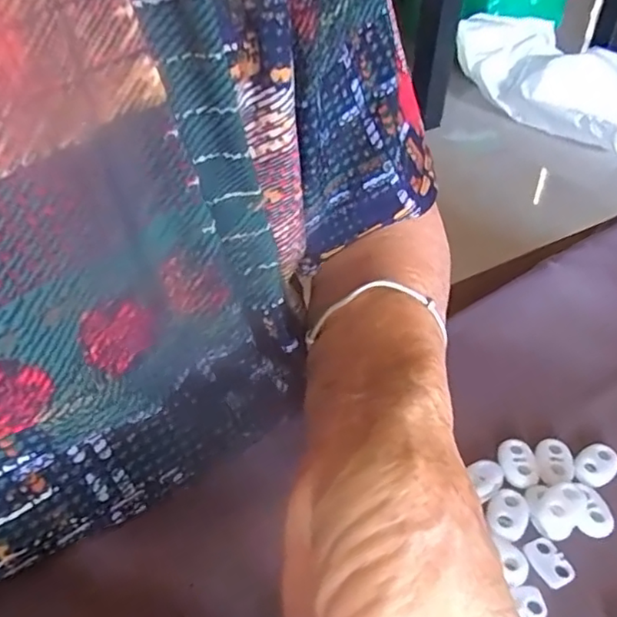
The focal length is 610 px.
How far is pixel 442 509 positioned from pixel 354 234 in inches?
6.20

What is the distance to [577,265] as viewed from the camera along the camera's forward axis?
0.35 meters

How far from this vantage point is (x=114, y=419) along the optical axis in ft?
0.65

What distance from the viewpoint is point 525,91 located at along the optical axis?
1708mm

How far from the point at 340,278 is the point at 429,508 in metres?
0.15

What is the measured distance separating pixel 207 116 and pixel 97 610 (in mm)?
165

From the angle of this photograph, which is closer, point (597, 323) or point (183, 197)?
point (183, 197)

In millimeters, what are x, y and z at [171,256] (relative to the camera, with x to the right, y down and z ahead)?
(-44, -16, 200)

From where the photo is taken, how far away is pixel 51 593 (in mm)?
201

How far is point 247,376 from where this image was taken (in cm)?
24.1

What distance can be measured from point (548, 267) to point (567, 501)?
168 millimetres

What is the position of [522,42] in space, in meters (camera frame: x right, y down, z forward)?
(0.673, -0.832, 1.936)

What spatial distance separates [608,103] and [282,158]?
189.8cm

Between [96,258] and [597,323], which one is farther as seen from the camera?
[597,323]

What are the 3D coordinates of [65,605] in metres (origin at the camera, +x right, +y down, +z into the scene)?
(-0.080, 0.098, 0.199)

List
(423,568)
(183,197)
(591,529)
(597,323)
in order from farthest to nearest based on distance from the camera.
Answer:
(597,323) → (591,529) → (183,197) → (423,568)

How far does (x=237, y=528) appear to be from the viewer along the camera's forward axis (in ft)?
0.73

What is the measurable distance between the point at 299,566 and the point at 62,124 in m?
0.14

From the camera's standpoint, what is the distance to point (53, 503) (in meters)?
0.20

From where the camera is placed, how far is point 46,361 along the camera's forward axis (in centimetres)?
17.5

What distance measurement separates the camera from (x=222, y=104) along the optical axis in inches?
7.70

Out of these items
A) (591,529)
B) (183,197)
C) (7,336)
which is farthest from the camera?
(591,529)

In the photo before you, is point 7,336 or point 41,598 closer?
point 7,336
